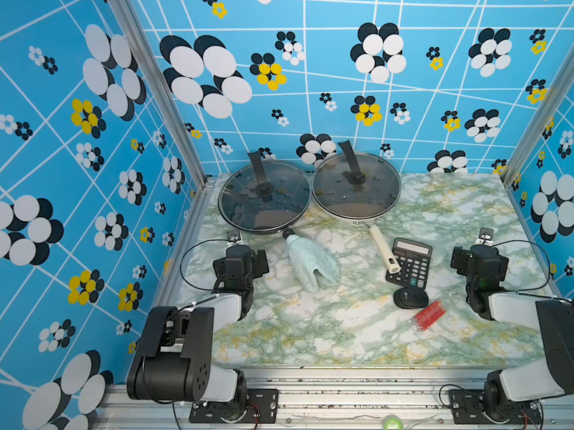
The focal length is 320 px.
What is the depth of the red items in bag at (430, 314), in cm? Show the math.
Real span ≈ 10.0 cm
Edge pixels: (417, 326), (442, 302)
Span in pixels = sqrt((442 - 417)^2 + (326 - 302)^2) = 35 px
Depth = focal length * real span / span in pixels = 320 * 10.0 / 35 = 91.4 cm
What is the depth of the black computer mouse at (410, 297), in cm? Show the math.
Real span ≈ 10.6 cm
Edge pixels: (392, 297), (428, 297)
Span in pixels = 428 - 392 = 36 px
Depth = focal length * real span / span in pixels = 320 * 10.6 / 36 = 94.2 cm
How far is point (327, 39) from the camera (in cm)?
88.1
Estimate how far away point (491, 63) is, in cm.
92.6
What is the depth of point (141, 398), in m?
0.430
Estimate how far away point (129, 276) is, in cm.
87.2
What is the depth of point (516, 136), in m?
1.123
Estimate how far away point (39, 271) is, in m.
0.599
